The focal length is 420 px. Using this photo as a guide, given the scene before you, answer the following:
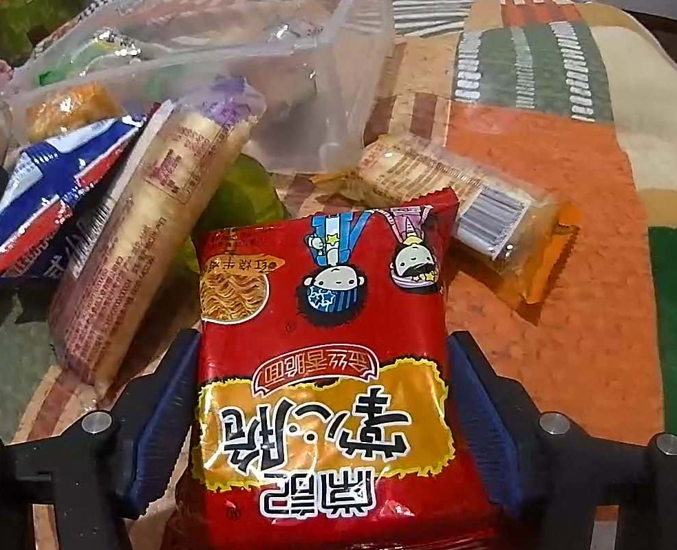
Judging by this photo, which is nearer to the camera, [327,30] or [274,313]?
[274,313]

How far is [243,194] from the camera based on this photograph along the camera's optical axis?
0.491 ft

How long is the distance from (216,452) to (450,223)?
0.307 ft

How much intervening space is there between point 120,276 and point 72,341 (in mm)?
30

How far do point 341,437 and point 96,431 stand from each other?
52 millimetres

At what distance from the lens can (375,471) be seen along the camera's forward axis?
8.5cm

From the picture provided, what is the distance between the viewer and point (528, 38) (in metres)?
0.235

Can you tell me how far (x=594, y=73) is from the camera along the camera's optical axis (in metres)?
0.208

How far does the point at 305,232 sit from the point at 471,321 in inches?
2.48

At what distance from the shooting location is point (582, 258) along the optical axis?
14.7 centimetres

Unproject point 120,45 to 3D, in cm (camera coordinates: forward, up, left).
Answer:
(24.7, 16.4, 15.9)

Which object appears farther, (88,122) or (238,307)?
(88,122)

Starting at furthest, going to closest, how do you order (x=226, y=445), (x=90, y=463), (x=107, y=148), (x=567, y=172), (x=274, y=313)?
(x=567, y=172) > (x=107, y=148) > (x=274, y=313) > (x=226, y=445) > (x=90, y=463)

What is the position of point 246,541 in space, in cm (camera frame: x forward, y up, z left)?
(7.7, -5.8, 1.9)

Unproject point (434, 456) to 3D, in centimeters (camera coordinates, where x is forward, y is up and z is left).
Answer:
(8.6, -4.0, -2.1)

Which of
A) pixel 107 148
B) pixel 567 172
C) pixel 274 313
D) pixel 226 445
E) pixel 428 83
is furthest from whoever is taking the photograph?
pixel 428 83

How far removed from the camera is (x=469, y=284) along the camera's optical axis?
0.147m

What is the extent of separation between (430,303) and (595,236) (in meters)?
0.097

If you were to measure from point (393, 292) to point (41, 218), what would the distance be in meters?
0.118

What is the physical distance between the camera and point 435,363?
98 mm

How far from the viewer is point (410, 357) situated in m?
0.099

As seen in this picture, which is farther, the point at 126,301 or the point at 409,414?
the point at 126,301

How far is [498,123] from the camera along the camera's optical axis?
0.210 m
